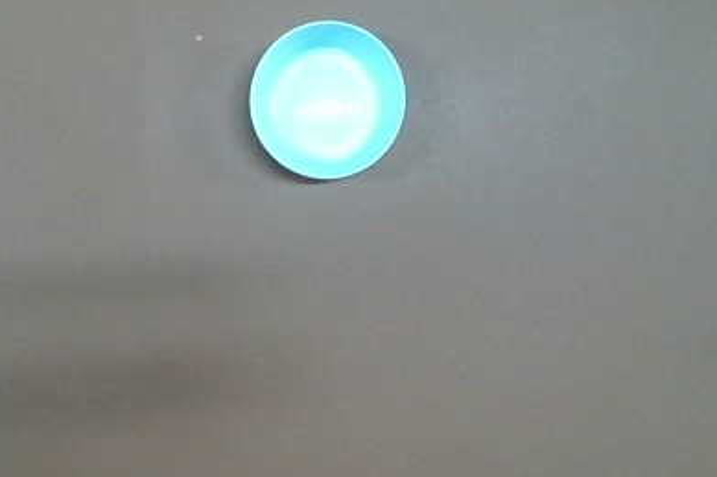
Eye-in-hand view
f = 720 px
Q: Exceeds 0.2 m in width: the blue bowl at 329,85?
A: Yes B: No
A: B: No
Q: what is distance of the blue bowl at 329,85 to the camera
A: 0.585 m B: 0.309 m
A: A: 0.585 m
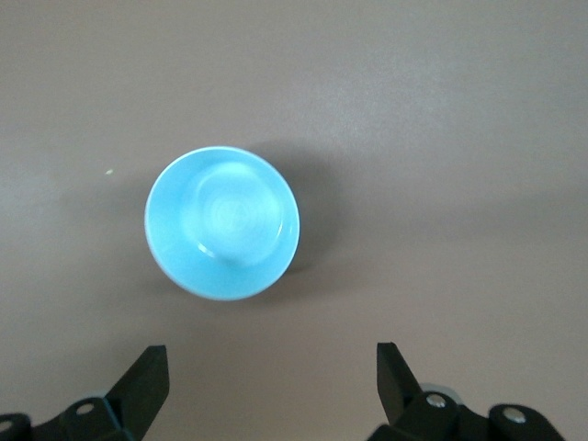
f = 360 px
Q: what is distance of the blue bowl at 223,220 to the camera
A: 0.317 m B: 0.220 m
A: A: 0.317 m
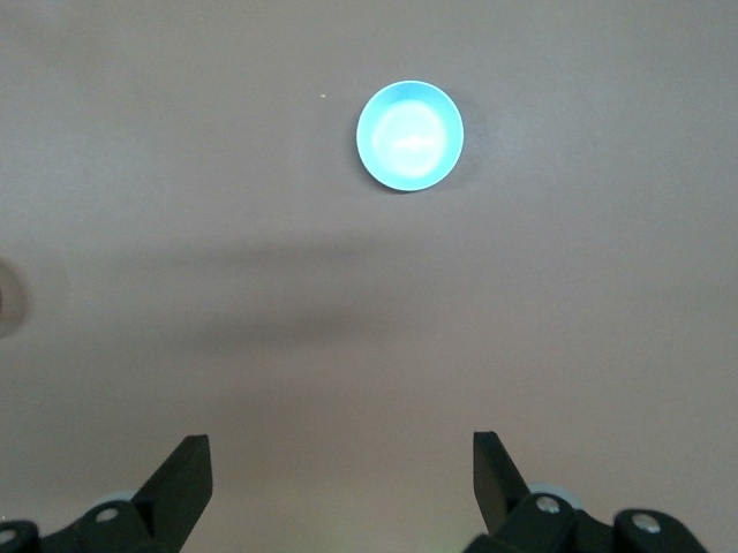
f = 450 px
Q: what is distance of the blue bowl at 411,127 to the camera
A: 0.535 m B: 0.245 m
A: A: 0.535 m
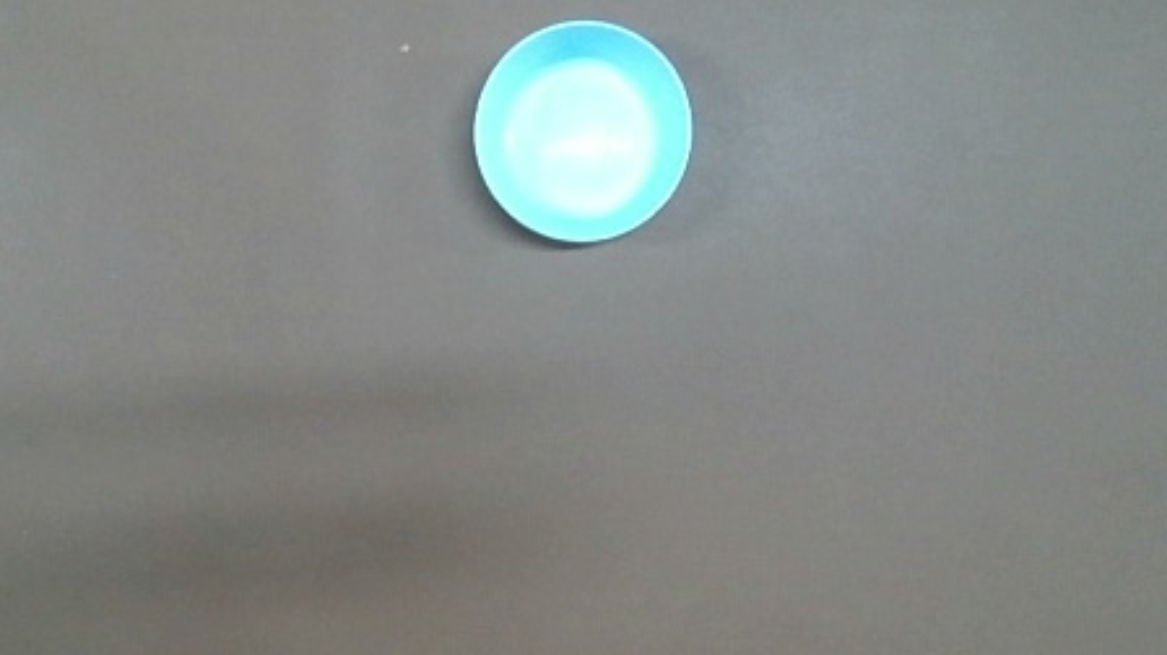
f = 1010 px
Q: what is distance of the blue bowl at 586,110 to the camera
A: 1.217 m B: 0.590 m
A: B: 0.590 m
